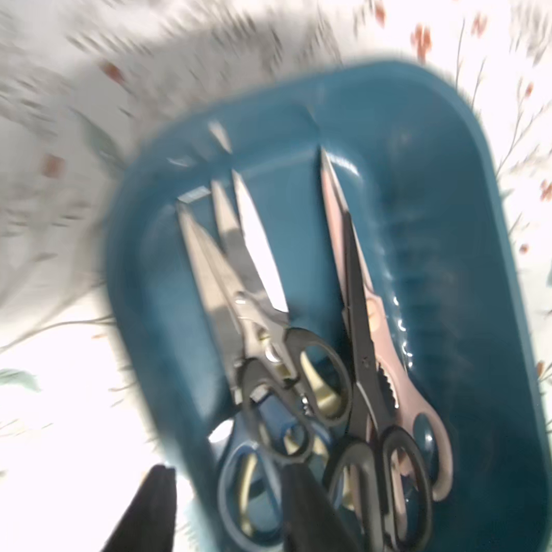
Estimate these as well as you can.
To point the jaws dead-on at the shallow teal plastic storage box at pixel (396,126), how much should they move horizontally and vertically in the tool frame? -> Right by 80 millimeters, then up by 75 millimeters
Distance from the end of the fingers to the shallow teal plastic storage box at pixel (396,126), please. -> About 159 millimeters
